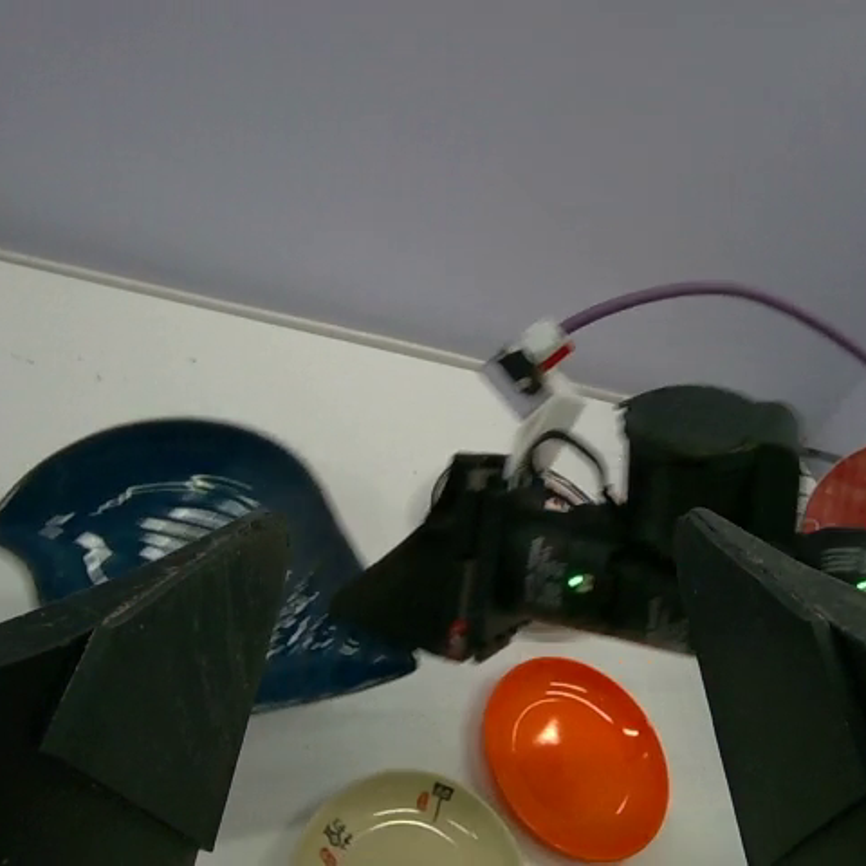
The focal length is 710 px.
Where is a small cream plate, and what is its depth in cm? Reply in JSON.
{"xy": [401, 816], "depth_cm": 43.6}
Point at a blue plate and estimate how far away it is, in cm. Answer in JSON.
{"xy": [132, 491], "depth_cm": 35.2}
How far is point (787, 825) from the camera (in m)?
0.094
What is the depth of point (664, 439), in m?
0.267
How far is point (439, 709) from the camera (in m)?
0.506
